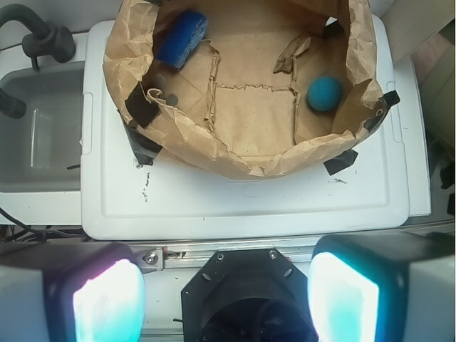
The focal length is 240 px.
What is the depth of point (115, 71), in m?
0.184
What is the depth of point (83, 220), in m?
0.293
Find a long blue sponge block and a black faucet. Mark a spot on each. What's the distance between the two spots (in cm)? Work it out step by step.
Long blue sponge block: at (187, 33), depth ≈ 28.4 cm
Black faucet: at (48, 39), depth ≈ 27.7 cm
Gap in the image plane ≈ 18.0 cm
Depth gap = 28.4 - 27.7 = 0.7 cm
Straight-line distance = √(gap in the image plane² + depth gap²) = √(18.0² + 0.7²) = 18.0 cm
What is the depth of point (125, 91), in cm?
17.8
